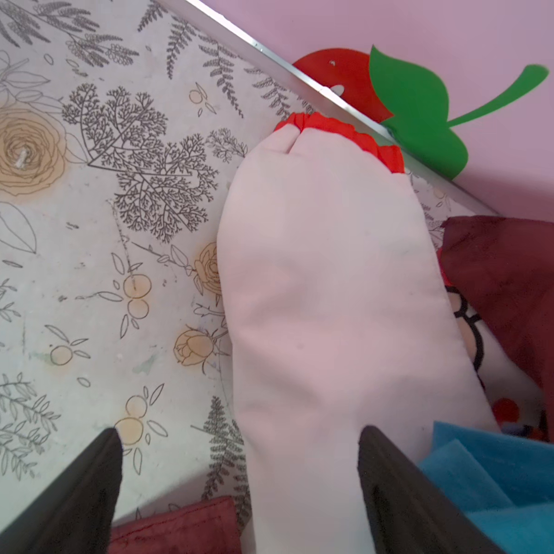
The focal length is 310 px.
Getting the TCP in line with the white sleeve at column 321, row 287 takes 4 centimeters right and 2 centimeters up.
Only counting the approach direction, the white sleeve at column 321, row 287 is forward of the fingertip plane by 6 centimeters.
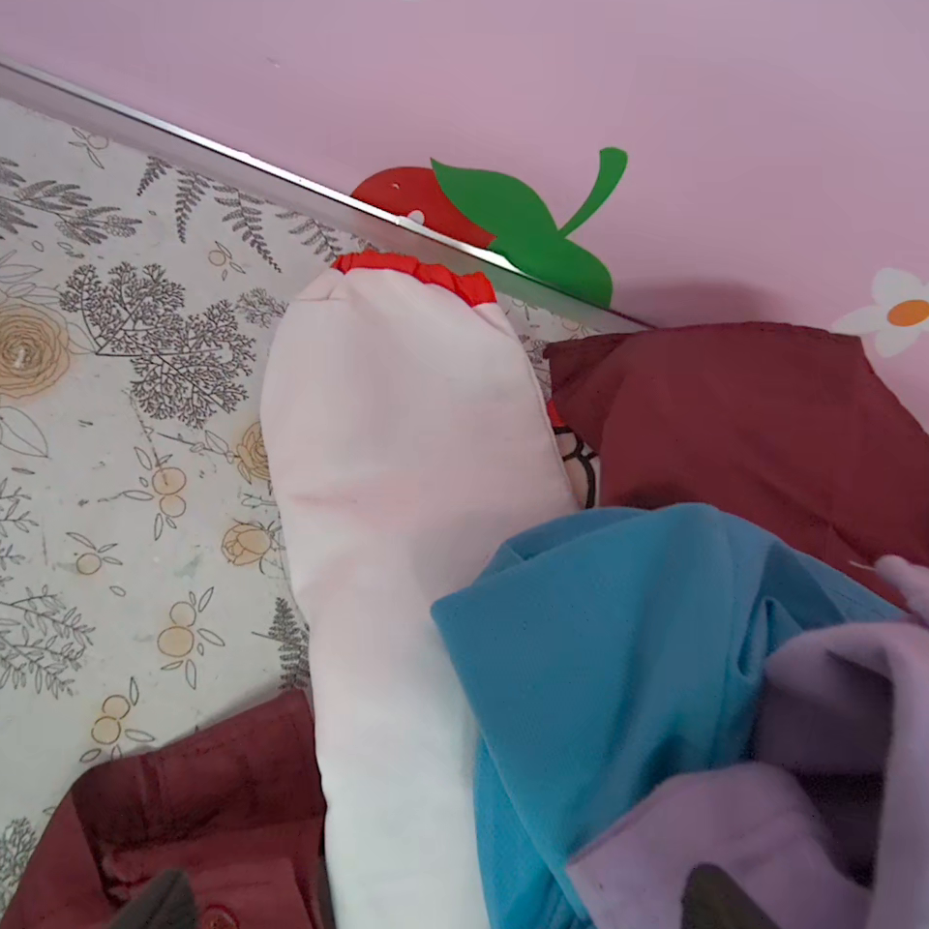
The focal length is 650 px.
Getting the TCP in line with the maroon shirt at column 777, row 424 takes 13 centimeters right and 1 centimeter up.
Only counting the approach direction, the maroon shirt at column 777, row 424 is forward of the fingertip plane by 17 centimeters.
